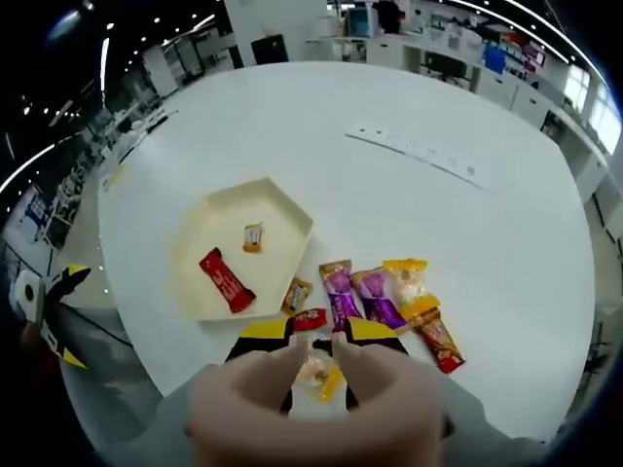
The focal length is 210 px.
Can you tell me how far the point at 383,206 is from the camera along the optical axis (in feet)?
0.92

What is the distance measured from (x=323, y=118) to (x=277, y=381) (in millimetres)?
485

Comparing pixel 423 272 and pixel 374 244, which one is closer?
pixel 423 272

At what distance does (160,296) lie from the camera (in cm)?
25.0

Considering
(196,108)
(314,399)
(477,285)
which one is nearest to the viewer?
(314,399)

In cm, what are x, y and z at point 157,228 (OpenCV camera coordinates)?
(-32.3, -0.3, 32.8)

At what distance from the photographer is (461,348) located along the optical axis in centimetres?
16.5

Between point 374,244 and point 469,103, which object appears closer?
point 374,244

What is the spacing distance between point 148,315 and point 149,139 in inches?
33.32

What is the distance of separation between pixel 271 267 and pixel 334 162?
0.20 meters

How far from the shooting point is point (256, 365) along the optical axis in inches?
2.41

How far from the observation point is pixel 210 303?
9.10 inches

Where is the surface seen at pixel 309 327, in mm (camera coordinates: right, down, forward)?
(-8, 103, 200)

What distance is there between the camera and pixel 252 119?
1.590ft

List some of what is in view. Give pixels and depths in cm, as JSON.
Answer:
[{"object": "small orange sweet", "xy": [253, 236], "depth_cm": 26.3}, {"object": "small red candy", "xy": [310, 319], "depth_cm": 20.3}, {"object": "long red bar", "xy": [226, 280], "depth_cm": 23.2}, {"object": "cream hexagonal tray", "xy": [265, 206], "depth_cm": 29.9}, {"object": "pale strip", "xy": [419, 151], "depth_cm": 33.4}]

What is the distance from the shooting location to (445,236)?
0.24 metres

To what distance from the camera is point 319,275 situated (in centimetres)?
24.1

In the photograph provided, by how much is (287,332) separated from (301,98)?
1.986ft
